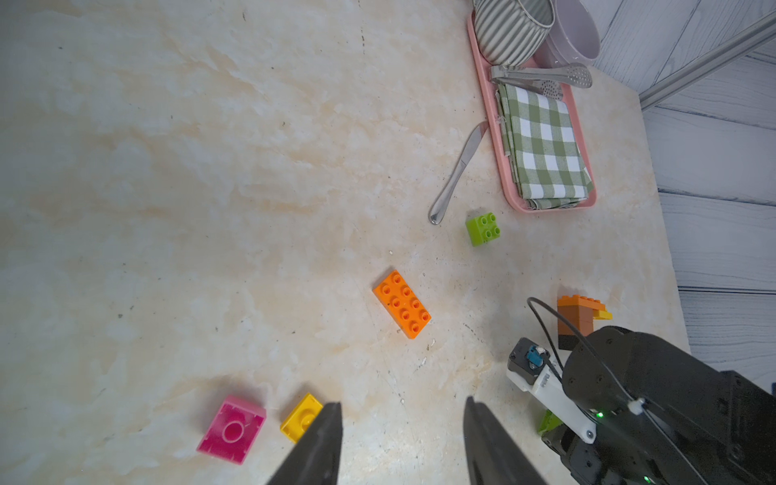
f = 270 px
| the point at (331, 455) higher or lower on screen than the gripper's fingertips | Lower. |
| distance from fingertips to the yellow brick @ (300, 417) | 16.5 cm. |
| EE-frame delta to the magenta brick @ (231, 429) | 11.9 cm to the left; 10.2 cm down; 5.9 cm forward. |
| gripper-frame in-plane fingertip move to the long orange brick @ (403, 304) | 0.6 cm to the right; 7.8 cm down. |
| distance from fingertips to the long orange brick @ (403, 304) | 18.3 cm. |
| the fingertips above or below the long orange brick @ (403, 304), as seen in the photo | Below. |
